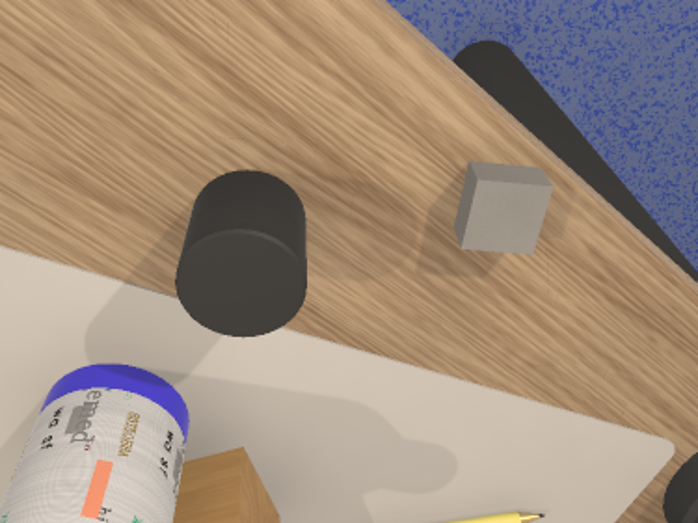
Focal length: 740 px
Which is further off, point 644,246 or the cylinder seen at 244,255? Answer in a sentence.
In terms of distance to the camera, between point 644,246 and the cylinder seen at 244,255 the larger belongs to point 644,246.

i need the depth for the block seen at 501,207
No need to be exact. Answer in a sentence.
The block seen at 501,207 lies at roughly 26 cm from the camera.

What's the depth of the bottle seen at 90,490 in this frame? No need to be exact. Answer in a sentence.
The bottle seen at 90,490 has a depth from the camera of 25 cm.

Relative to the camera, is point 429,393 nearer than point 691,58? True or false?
True

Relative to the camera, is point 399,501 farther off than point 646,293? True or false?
True

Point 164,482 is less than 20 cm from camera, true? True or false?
False

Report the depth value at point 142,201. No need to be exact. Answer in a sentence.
Point 142,201 is at a depth of 27 cm.

